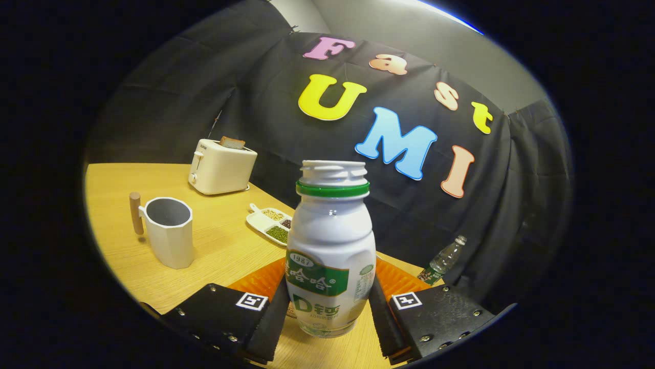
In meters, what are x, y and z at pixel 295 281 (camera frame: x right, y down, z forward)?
(-0.022, 0.063, 0.087)

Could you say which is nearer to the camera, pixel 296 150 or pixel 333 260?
pixel 333 260

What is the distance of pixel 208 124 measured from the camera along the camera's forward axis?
89.6 centimetres

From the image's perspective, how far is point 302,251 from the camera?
82 millimetres

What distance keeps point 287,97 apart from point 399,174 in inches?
31.32

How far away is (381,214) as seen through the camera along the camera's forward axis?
0.75 meters

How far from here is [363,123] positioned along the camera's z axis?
0.75m

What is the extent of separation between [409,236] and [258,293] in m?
0.80

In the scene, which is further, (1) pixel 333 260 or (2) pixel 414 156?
(2) pixel 414 156

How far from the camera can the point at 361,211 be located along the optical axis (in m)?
0.09

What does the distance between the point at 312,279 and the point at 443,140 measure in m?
0.91

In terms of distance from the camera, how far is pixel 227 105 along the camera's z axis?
0.90 meters

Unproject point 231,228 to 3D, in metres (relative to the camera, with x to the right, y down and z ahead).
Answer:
(-0.241, 0.104, 0.345)

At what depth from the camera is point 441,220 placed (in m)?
0.70

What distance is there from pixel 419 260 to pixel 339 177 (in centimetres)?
89.2

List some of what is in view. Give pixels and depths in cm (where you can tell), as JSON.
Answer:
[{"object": "cream toaster", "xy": [222, 167], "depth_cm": 42.3}, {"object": "wooden table", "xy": [225, 257], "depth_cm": 24.7}, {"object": "orange ribbed coaster", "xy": [258, 281], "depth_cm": 9.1}, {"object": "white juice bottle", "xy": [331, 241], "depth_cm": 7.9}, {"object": "white faceted cup", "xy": [170, 239]}, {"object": "small clear plastic bottle", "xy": [442, 262]}]

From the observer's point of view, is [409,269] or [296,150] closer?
[409,269]

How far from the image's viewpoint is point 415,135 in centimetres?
70.8
